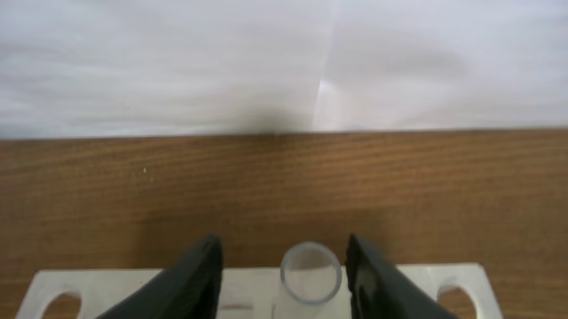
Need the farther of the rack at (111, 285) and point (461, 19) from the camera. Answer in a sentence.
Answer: Between point (461, 19) and the rack at (111, 285), the one that lies farther from the camera is point (461, 19).
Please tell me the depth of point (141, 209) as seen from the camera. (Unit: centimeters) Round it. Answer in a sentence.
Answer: The z-distance from the camera to point (141, 209) is 23 cm.
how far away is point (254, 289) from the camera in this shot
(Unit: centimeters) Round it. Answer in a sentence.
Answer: The camera is separated from point (254, 289) by 11 cm.
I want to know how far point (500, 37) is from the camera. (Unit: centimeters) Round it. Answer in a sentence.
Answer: The camera sees point (500, 37) at a depth of 20 cm.
